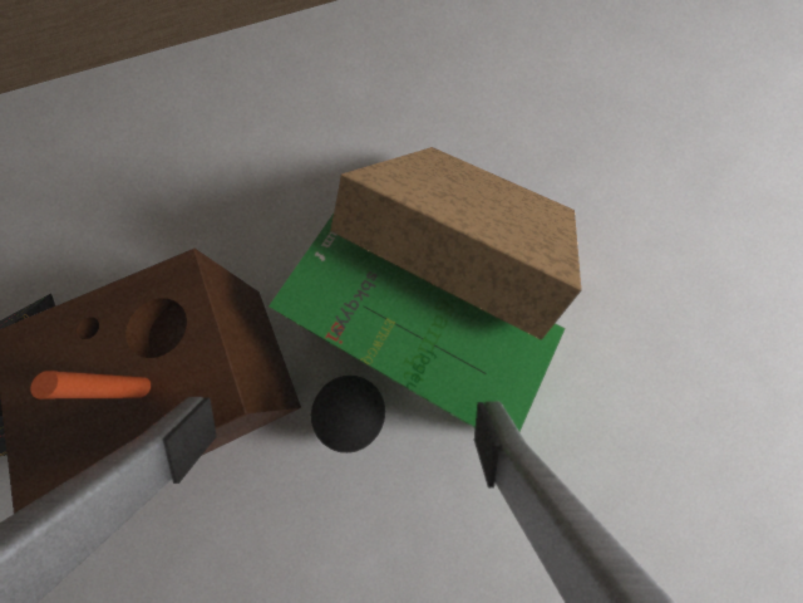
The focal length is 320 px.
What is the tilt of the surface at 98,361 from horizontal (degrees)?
0

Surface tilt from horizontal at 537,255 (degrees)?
40

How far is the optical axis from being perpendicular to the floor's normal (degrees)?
74

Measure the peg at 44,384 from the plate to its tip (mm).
37

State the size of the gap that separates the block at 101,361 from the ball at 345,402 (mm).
13

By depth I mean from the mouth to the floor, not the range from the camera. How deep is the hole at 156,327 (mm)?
13

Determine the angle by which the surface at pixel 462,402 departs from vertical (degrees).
90

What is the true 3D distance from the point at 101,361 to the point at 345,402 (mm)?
106

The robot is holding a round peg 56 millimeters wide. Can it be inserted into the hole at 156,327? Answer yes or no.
no

